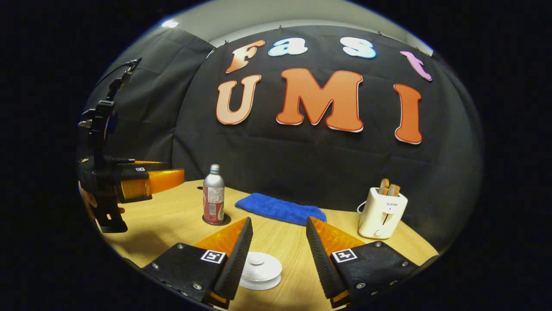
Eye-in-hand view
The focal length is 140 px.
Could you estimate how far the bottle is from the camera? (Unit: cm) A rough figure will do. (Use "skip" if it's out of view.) 33
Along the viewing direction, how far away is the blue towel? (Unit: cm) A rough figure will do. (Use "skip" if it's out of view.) 50
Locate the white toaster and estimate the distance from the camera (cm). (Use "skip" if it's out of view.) (381, 211), 27 cm
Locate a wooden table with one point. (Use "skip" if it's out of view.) (181, 216)
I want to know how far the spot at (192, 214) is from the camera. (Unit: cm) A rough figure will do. 37
